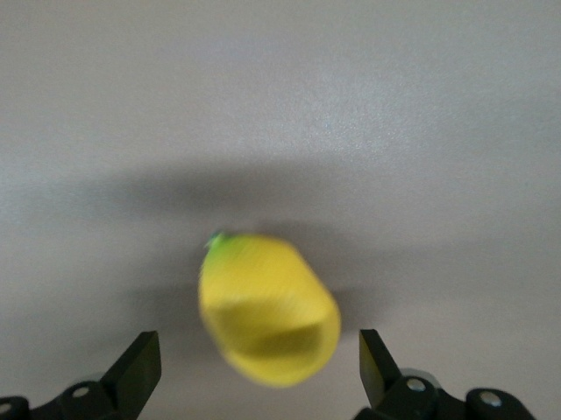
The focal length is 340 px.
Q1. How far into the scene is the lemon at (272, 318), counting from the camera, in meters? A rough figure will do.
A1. It's 0.15 meters away.

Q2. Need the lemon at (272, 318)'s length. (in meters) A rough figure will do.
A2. I make the lemon at (272, 318) about 0.08 meters.

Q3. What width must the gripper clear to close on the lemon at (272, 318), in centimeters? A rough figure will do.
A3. Best guess: 6 centimeters.

